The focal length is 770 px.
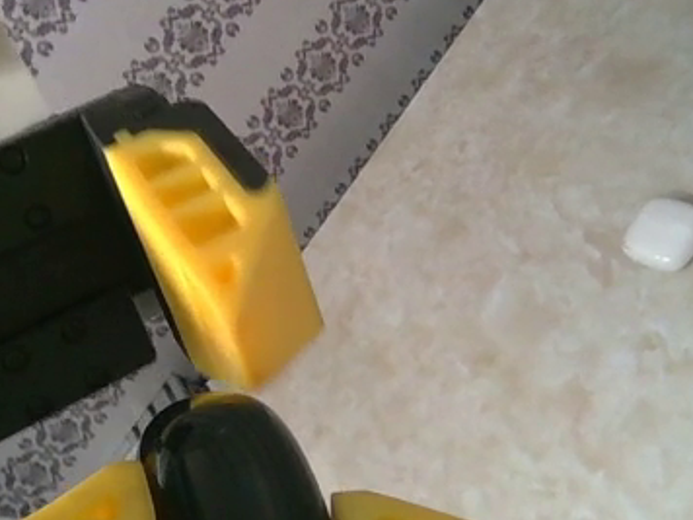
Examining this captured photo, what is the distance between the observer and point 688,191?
524 mm

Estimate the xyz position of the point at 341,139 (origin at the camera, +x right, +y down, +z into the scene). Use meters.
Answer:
(-0.007, -0.133, 0.842)

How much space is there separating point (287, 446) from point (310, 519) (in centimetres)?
1.0

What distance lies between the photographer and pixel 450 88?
0.748 metres

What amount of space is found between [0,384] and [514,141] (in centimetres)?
54.7

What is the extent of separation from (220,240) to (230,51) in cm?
64.8

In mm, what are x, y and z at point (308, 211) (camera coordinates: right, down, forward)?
(-44, -55, 855)

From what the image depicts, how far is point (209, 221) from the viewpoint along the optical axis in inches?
5.51

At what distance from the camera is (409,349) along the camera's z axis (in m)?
0.624

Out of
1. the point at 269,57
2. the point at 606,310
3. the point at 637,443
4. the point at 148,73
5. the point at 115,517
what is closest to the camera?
the point at 115,517

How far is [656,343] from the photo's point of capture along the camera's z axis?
490mm

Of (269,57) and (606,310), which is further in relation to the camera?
(269,57)

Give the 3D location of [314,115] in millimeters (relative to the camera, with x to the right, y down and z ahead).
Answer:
(-35, -154, 816)

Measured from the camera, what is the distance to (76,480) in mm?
837

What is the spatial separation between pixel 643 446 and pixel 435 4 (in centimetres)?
54.0

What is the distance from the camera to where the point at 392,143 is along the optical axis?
77.4 centimetres

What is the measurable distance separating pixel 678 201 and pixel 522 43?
26.4cm

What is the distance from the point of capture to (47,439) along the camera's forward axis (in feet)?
2.631

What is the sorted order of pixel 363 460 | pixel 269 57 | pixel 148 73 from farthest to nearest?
pixel 269 57 > pixel 148 73 > pixel 363 460

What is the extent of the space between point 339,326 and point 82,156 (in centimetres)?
53.1

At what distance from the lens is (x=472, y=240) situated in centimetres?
63.5

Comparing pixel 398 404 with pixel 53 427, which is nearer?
pixel 398 404
